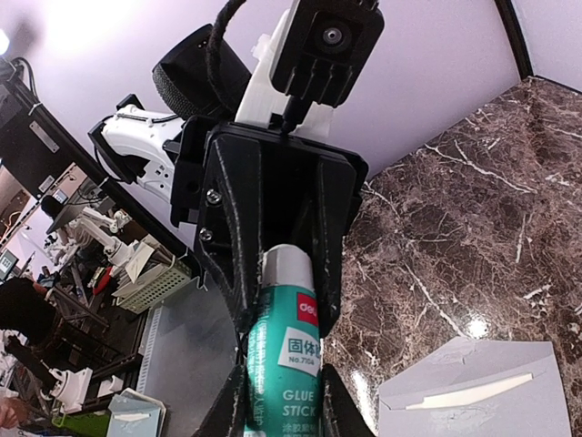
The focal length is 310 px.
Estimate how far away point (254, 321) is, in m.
0.09
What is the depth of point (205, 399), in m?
0.50
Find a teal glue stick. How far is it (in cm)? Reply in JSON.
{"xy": [284, 360], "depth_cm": 8.2}
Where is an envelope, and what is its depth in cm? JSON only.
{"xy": [476, 387], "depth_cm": 26.7}
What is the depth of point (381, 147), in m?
0.66
